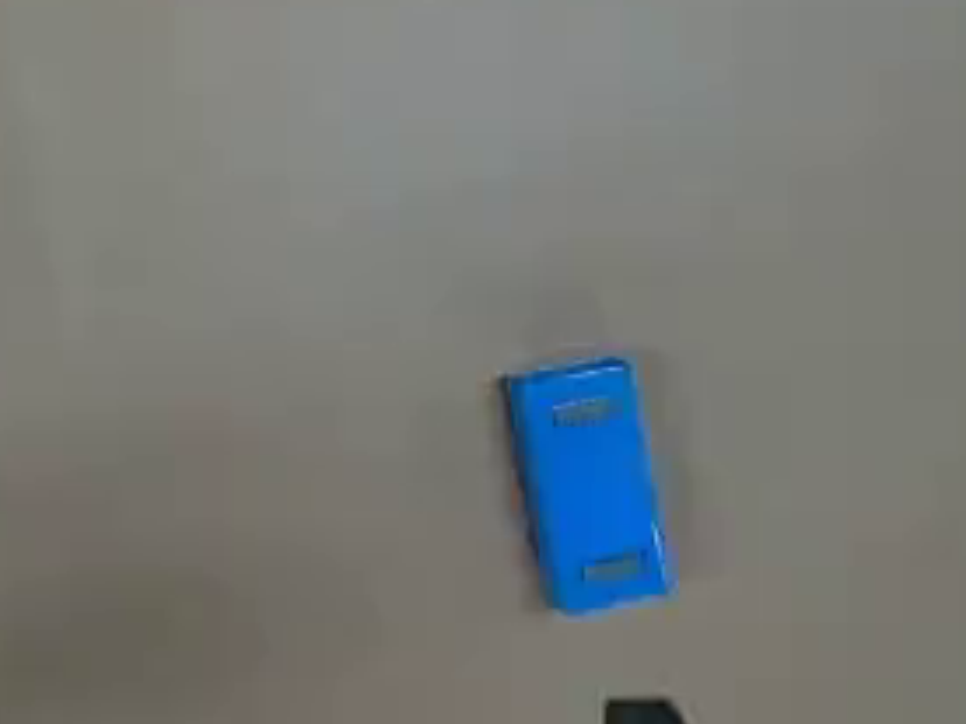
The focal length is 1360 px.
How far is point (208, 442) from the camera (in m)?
0.63
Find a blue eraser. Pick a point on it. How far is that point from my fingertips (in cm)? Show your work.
Where the fingertips would meet: pixel (217, 711), depth ≈ 15.6 cm
Blue eraser: pixel (579, 424), depth ≈ 60.1 cm
Ahead = object depth - fingertip depth = 60.1 - 15.6 = 44.5 cm
Right of the fingertips ≈ 13.6 cm
Down from the fingertips ≈ 2.9 cm
Distance = √(ahead² + right² + down²) = √(44.5² + 13.6² + 2.9²) = 46.6 cm
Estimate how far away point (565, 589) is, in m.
0.61
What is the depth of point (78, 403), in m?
0.63
